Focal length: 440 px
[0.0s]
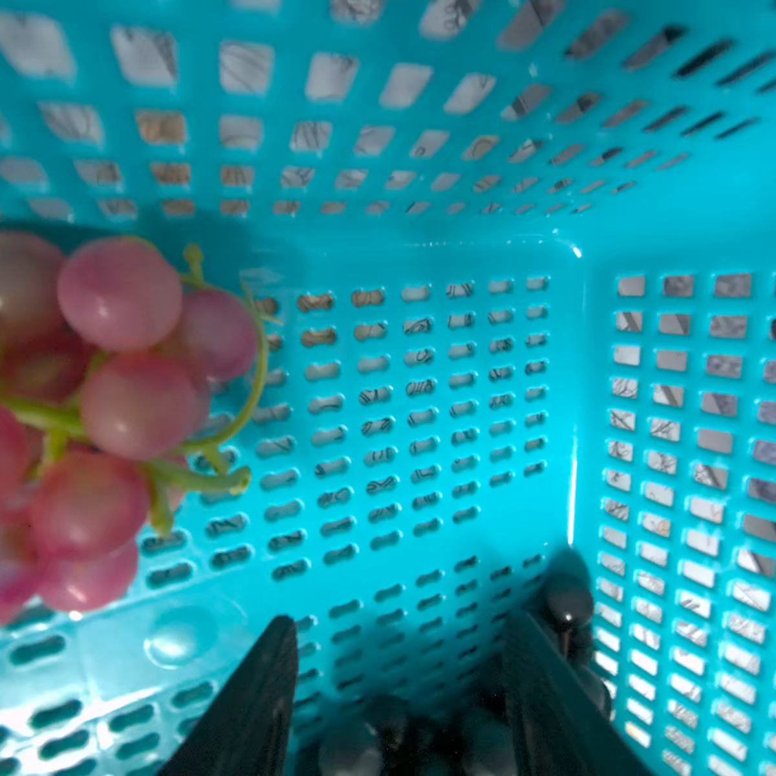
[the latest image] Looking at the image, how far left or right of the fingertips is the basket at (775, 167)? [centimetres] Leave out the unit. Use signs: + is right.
+8.5

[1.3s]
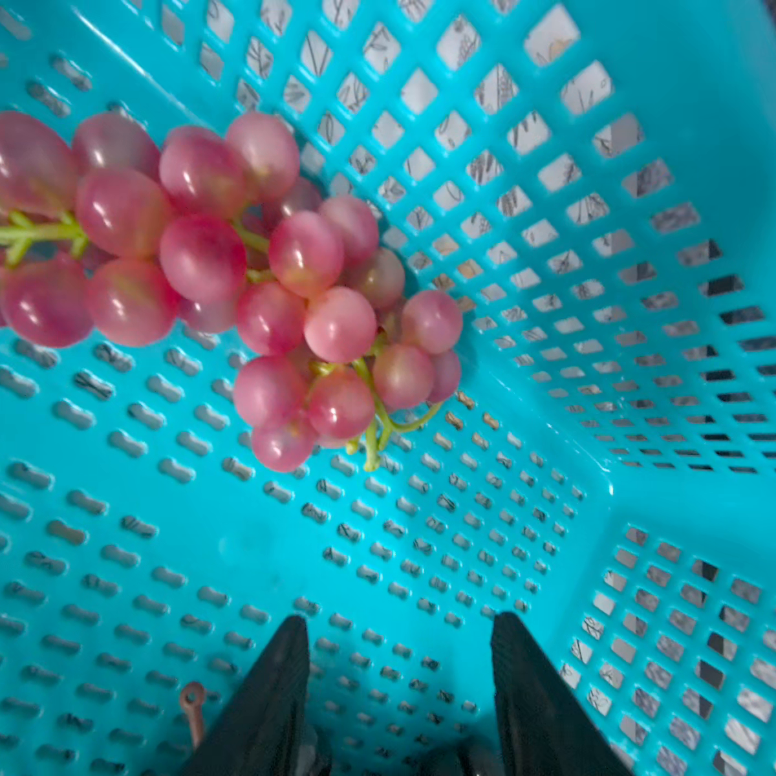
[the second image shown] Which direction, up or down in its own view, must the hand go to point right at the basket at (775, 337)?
up

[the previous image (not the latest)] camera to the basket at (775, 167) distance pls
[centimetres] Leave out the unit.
9.7

